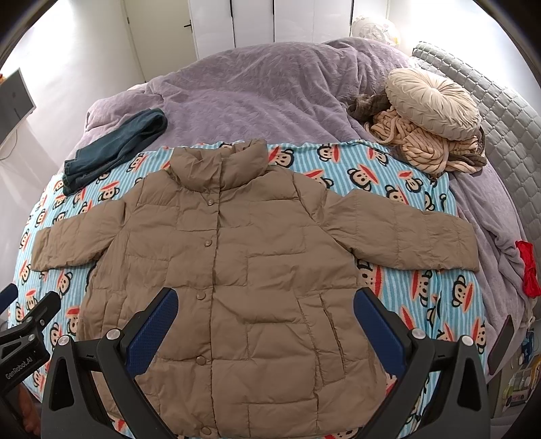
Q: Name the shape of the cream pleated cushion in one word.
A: Round
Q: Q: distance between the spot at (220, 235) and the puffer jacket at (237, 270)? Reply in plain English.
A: The 3D distance between the spot at (220, 235) and the puffer jacket at (237, 270) comes to 8.4cm.
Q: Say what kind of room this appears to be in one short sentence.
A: It appears to be a bedroom.
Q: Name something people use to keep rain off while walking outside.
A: An umbrella
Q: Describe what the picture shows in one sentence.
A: A brown jacket with a high collar is spread out on a bed over a patterned blue sheet, with black gripper fingers at the bottom of the view and cushions and a grey blanket behind it.
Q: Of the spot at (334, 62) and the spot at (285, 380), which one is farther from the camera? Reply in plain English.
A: Between the spot at (334, 62) and the spot at (285, 380), the one that lies farther from the camera is the spot at (334, 62).
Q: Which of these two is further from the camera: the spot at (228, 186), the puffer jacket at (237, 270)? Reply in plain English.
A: Out of the spot at (228, 186) and the puffer jacket at (237, 270), the one further from the camera is the spot at (228, 186).
